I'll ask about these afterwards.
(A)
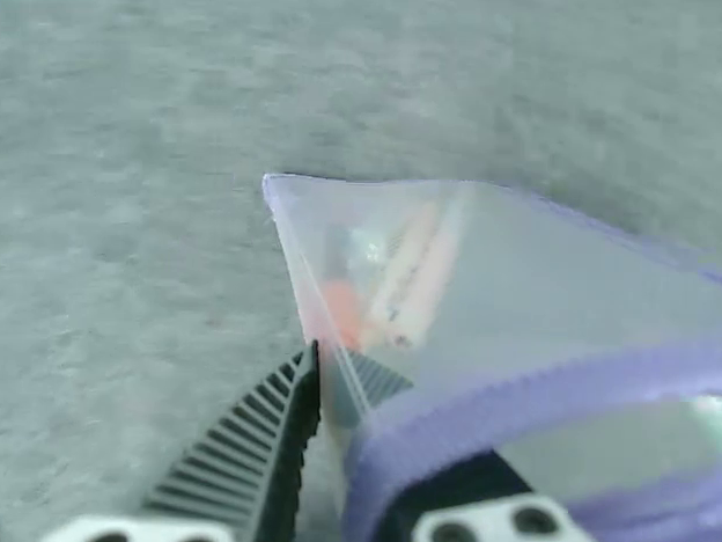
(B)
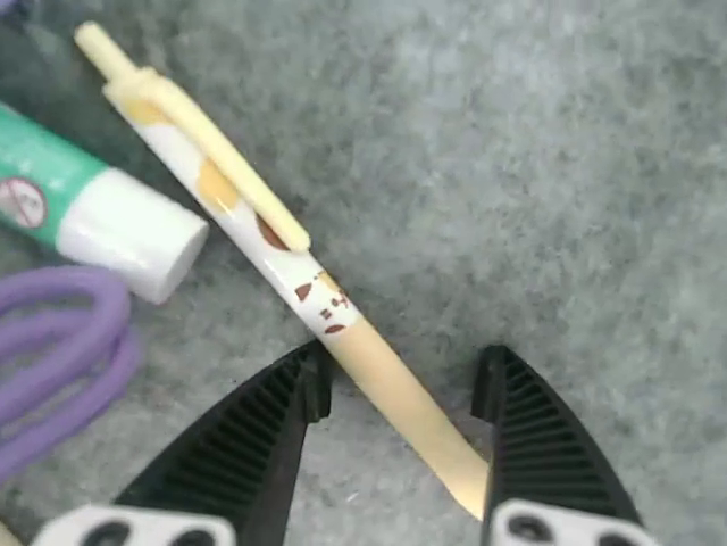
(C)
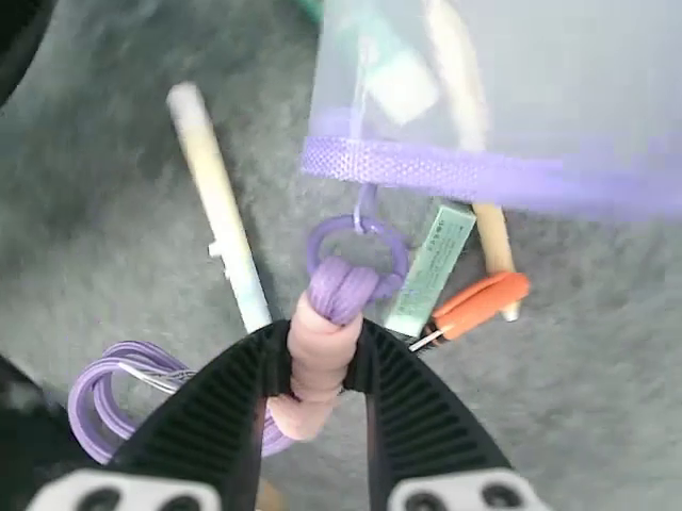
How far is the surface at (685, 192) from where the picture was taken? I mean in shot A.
30.5 centimetres.
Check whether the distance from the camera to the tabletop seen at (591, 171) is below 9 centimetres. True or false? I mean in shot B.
False.
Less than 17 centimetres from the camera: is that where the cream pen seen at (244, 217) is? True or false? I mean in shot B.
True.
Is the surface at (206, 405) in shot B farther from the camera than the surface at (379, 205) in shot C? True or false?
False.
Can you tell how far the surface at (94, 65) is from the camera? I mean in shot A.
27.7 centimetres.
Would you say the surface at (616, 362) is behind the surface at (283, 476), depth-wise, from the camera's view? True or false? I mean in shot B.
True.
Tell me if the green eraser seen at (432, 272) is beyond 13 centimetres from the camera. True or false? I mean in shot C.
True.
